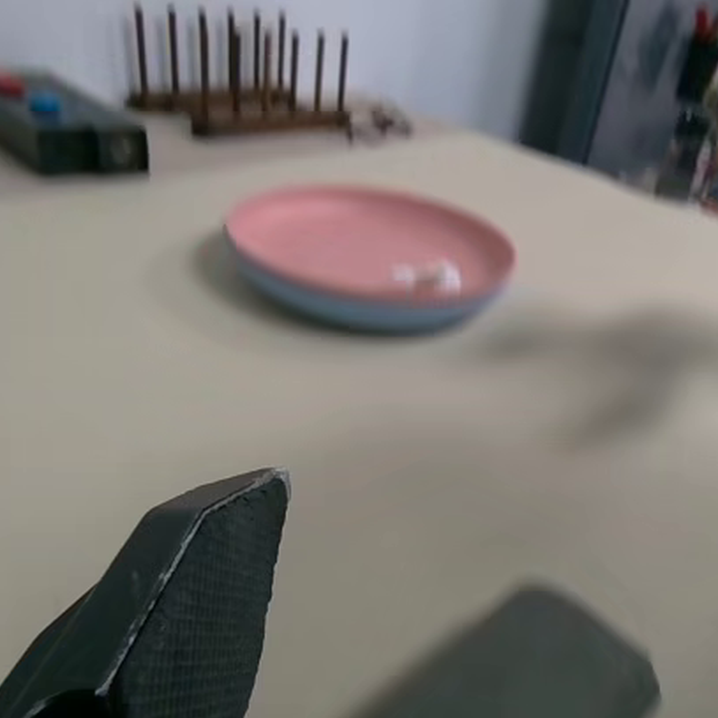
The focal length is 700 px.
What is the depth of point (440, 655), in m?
0.199
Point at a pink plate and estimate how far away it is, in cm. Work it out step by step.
Location: (334, 240)
Edge pixels: (226, 224), (512, 265)
Apparent size = sqrt((512 - 226)^2 + (265 - 224)^2) = 289 px
Real size: about 18.5 cm
Depth = focal length * real size / apparent size = 700 * 18.5 / 289 = 44.8 cm
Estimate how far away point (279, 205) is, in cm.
48.4
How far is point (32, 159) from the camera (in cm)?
51.0
